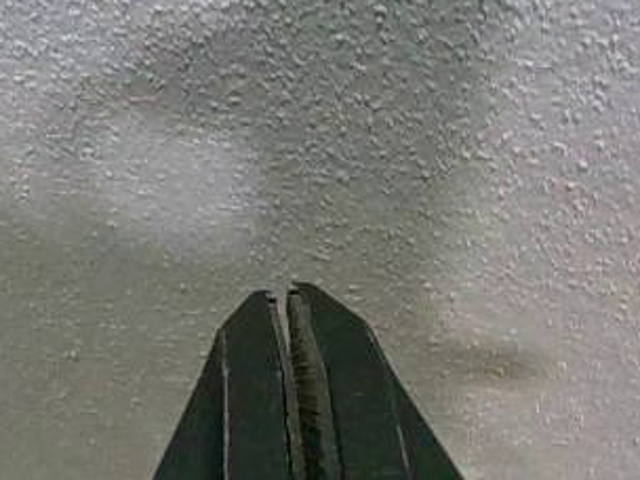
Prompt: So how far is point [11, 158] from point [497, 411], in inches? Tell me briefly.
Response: The segment joining point [11, 158] and point [497, 411] has a length of 6.7 in.

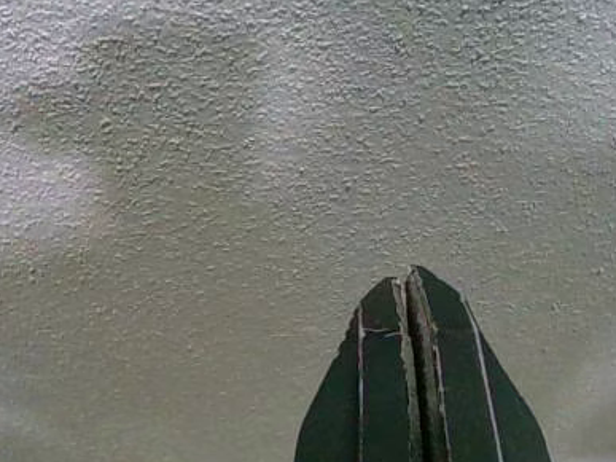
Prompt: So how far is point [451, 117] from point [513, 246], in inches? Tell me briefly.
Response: The segment joining point [451, 117] and point [513, 246] has a length of 3.1 in.

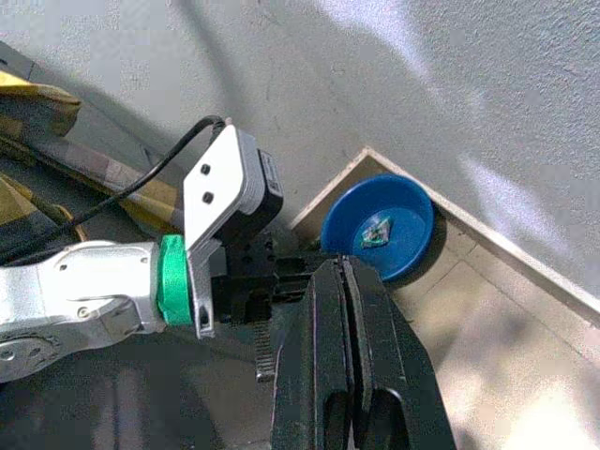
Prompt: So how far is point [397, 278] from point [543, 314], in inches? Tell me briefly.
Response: The segment joining point [397, 278] and point [543, 314] has a length of 11.3 in.

